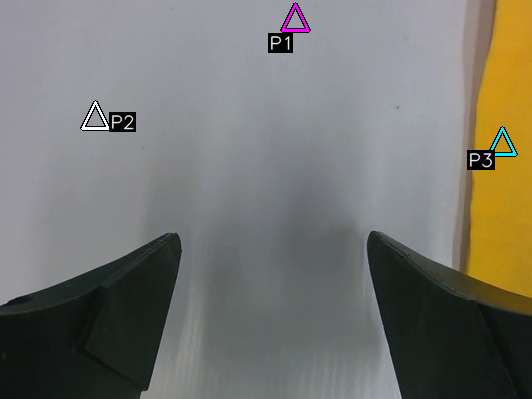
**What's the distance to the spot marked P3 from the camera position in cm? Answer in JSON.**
{"answer_cm": 16.0}

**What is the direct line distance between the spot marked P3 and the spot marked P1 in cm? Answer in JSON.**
{"answer_cm": 12.8}

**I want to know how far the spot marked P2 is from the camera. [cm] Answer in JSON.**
{"answer_cm": 18.2}

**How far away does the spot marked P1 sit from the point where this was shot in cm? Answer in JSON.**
{"answer_cm": 18.2}

